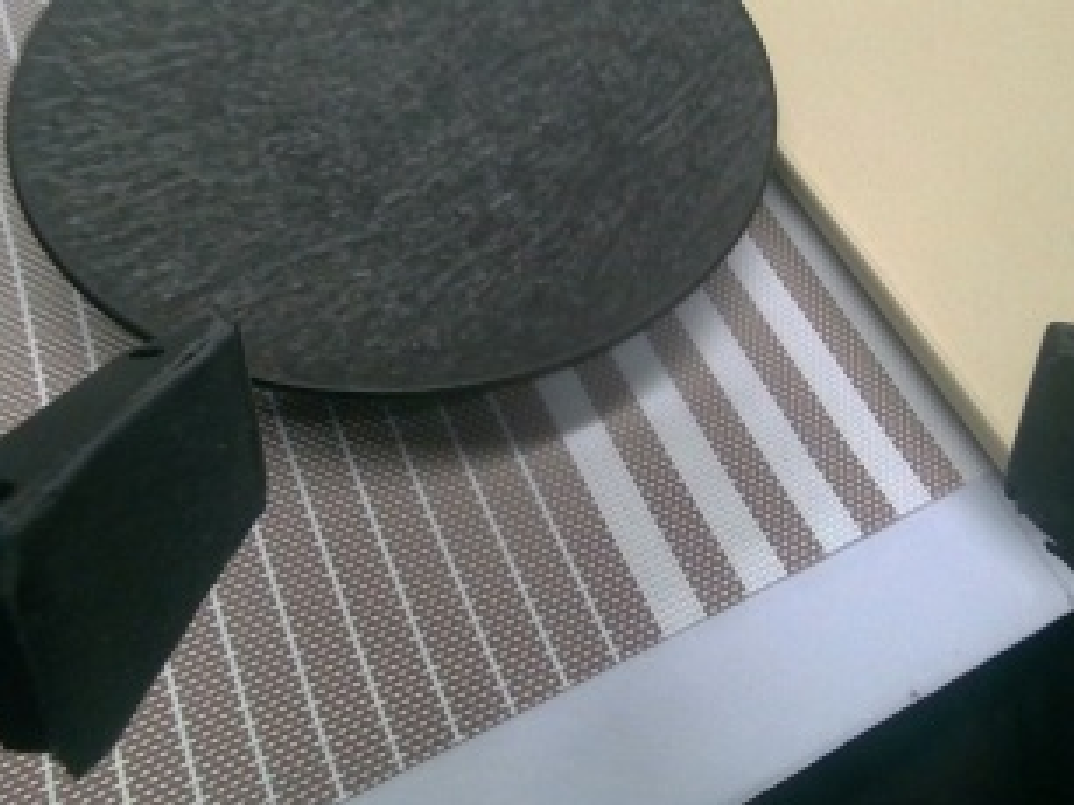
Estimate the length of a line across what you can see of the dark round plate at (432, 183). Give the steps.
Physical size ≈ 18.7 cm
Opposite edges: (22, 197), (757, 197)
Apparent size = 757 - 22 = 735 px
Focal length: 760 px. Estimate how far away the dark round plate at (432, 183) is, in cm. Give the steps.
Depth = focal length · physical size / apparent size = 760 · 18.7 / 735 = 19.3 cm
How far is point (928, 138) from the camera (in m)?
0.244
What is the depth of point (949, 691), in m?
0.174
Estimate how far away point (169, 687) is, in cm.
15.9
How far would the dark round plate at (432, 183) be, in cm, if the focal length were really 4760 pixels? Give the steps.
Depth = focal length · physical size / apparent size = 4760 · 18.7 / 735 = 121.1 cm
